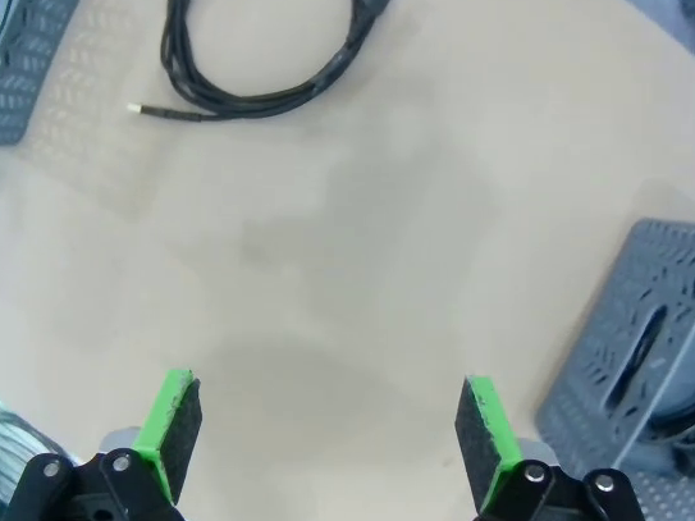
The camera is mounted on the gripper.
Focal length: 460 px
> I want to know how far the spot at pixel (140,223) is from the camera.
Around 334 millimetres
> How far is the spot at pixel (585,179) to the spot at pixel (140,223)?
Around 339 millimetres
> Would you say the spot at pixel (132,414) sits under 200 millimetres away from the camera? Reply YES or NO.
NO
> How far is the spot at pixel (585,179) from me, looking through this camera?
Around 311 millimetres
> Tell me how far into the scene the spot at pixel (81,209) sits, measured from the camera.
Around 334 millimetres
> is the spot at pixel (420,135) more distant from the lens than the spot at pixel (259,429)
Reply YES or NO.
NO
